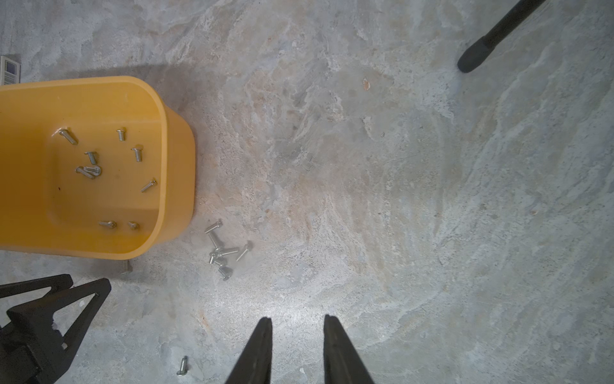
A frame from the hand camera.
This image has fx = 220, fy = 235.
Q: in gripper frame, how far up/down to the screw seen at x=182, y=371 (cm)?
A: down by 20.5 cm
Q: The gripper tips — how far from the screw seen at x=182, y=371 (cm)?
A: 26.6 cm
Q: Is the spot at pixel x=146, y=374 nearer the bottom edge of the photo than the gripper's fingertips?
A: yes
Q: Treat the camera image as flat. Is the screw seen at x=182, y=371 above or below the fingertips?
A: below
